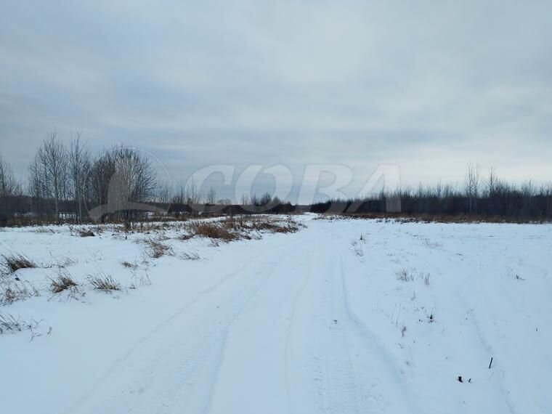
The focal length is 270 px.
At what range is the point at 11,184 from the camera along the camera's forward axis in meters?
32.7

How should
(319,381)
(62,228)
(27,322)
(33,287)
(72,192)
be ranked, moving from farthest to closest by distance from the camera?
(72,192) → (62,228) → (33,287) → (27,322) → (319,381)

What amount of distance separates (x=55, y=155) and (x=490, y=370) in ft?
122

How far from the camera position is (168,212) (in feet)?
136

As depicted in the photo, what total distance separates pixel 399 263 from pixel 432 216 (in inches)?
1593

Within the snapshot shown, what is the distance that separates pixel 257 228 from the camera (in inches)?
667

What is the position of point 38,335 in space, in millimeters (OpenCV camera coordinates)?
(-2694, 1457, 2998)

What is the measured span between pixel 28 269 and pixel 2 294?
1864 millimetres

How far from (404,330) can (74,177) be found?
35.3m

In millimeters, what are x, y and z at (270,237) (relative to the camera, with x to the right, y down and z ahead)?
(-298, 1632, 14144)

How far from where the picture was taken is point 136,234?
12.6 metres

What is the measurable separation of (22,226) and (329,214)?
189 ft

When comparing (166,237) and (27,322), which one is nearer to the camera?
(27,322)

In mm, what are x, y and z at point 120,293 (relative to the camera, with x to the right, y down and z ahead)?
(-2620, 1456, 4488)

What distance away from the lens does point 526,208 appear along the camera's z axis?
51.1 m

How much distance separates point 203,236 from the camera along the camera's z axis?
37.5 feet

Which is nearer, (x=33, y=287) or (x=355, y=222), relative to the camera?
(x=33, y=287)

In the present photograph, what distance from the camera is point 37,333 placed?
9.88 feet

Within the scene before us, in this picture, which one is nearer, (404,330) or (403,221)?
(404,330)

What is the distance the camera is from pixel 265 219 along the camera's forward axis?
26904 millimetres

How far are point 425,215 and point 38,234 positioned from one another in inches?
1886

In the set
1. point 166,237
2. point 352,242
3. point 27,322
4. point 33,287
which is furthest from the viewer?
point 352,242

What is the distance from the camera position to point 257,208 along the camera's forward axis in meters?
71.8
